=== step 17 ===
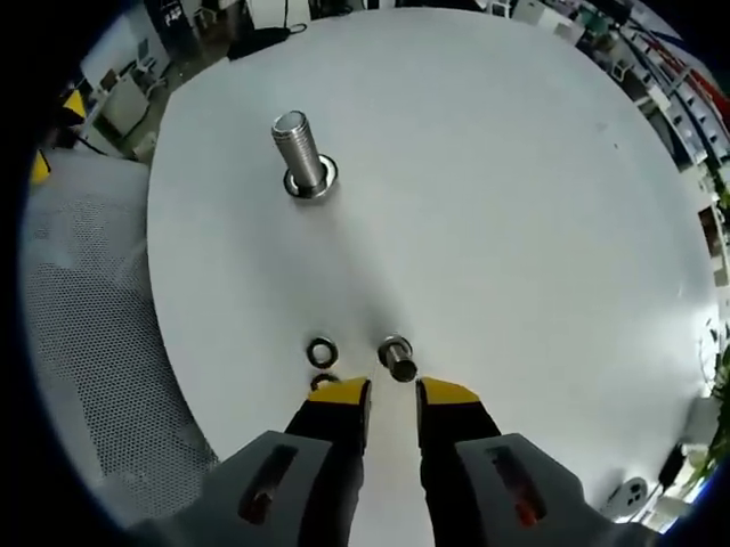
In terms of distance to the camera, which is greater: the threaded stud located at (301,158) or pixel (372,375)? pixel (372,375)
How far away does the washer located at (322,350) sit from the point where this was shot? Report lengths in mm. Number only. 141
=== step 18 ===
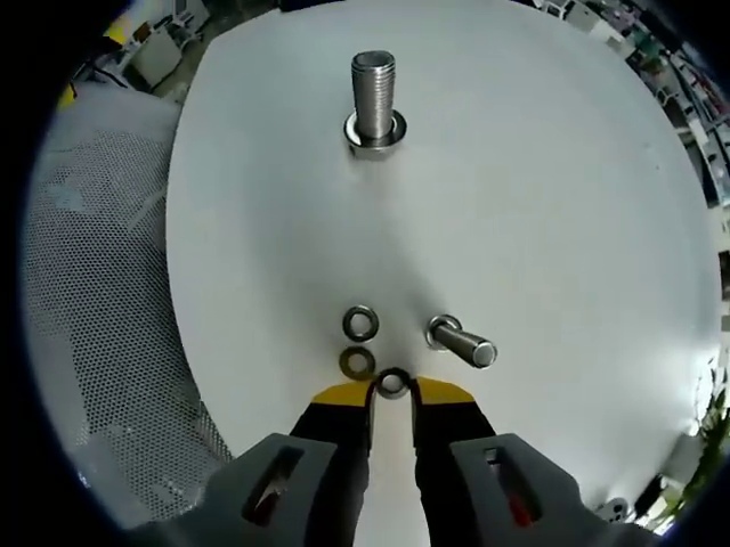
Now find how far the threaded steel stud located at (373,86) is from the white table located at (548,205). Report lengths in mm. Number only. 139
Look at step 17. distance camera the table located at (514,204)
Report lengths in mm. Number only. 167
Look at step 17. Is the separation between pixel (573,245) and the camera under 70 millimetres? No
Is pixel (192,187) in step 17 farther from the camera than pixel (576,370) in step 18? Yes
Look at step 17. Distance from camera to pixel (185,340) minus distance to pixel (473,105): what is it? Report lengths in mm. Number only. -54
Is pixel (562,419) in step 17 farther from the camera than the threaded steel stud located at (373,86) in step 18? Yes
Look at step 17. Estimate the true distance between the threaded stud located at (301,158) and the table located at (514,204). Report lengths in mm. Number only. 159
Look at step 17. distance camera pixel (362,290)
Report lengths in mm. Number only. 150
